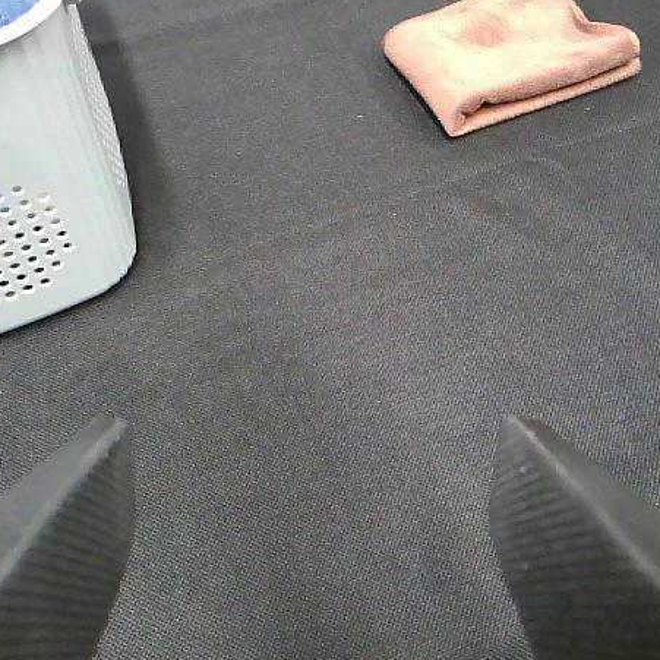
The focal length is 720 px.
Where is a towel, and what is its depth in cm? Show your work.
Pixel: (498, 56)
Endpoints: (412, 84), (598, 21)
Apparent size = sqrt((598 - 412)**2 + (84 - 21)**2) = 196 px
True size ~ 15.8 cm
Depth = focal length * true size / apparent size = 720 * 15.8 / 196 = 58.0 cm
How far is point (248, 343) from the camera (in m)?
0.43
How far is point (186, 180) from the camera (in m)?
0.54
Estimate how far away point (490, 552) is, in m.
0.35
